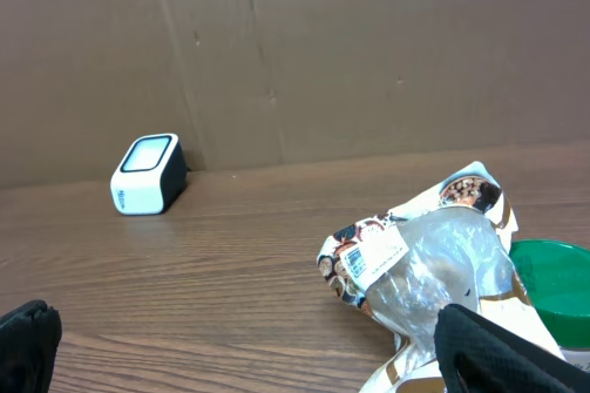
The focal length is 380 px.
you're the gripper. is the white barcode label seen at (373,255) less than 10 centimeters from your fingertips? No.
you're the gripper. is the printed snack packet seen at (415,259) less than 8 centimeters from your fingertips? No.
you're the gripper. is the green lid seen at (577,284) less than 12 centimeters from your fingertips? No.
